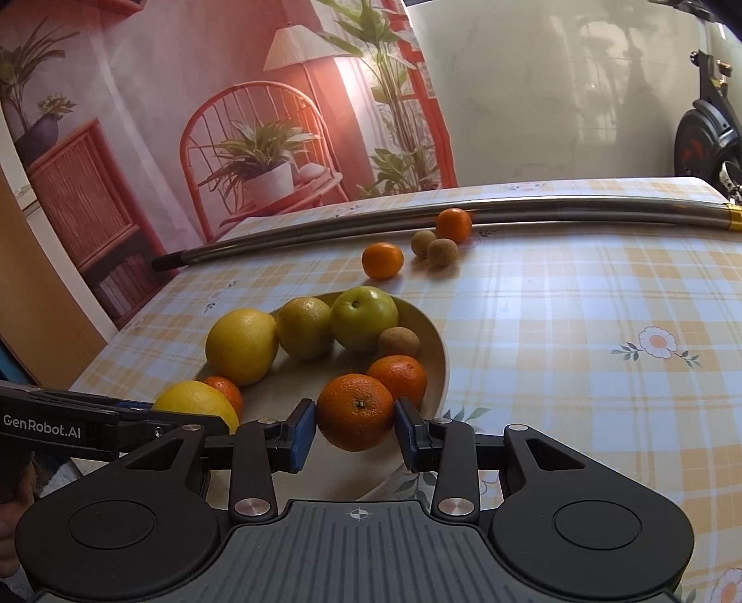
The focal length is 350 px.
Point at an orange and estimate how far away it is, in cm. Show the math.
Location: (354, 405)
Opposite edges: (355, 373), (355, 451)
Size in pixels = 451 - 373 = 78 px
Physical size ≈ 3.2 cm
Depth = focal length * physical size / size in pixels = 350 * 3.2 / 78 = 14.4 cm
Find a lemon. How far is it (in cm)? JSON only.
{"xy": [240, 342], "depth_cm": 23.8}
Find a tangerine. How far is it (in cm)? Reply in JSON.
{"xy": [452, 222], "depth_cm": 32.8}
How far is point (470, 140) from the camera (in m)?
1.19
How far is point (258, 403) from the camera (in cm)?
24.5
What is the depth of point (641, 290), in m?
0.20
